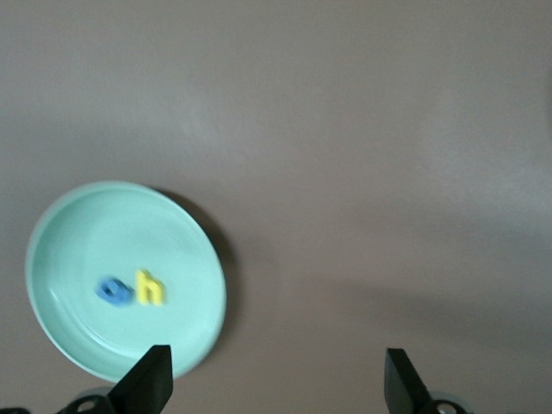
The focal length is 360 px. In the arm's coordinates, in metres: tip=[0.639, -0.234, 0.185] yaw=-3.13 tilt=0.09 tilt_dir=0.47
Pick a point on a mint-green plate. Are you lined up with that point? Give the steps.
Mint-green plate: pixel (106, 229)
Spot straight below the gripper: (306, 267)
Gap right in the picture ≈ -0.200 m
Gap up in the picture ≈ 0.039 m
Picture right, in the arm's axes = (cos(yaw), sin(yaw)) = (cos(-3.13), sin(-3.13)) = (-1.000, -0.012)
Picture up, in the arm's axes = (-sin(yaw), cos(yaw)) = (0.012, -1.000)
Move = gap right × picture right + gap up × picture up = -0.200 × (-1.000, -0.012) + 0.039 × (0.012, -1.000) = (0.200, -0.037) m
New position = tip + move = (0.639, -0.234) + (0.200, -0.037) = (0.839, -0.271) m
Distance to move = √(0.200² + (-0.037)²) = 0.203 m
Lined up (within 0.02 m)? 0.203 ≥ 0.02, so no
